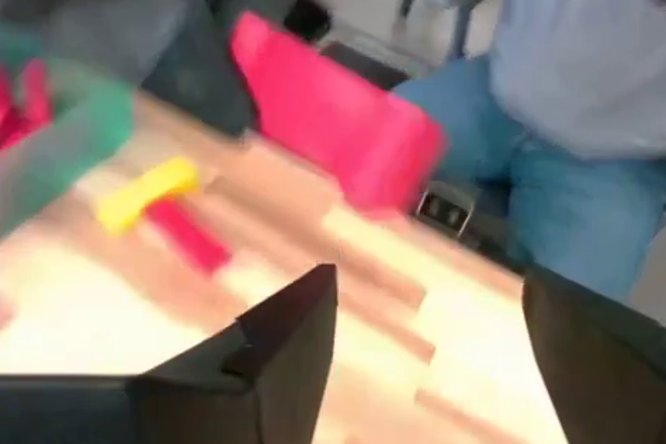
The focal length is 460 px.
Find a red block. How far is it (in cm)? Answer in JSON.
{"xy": [363, 134], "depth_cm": 12.3}
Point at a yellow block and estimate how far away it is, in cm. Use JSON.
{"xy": [171, 181], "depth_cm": 38.2}
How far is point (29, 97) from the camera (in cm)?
37.8
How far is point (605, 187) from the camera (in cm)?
79.1
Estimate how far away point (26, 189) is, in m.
0.333
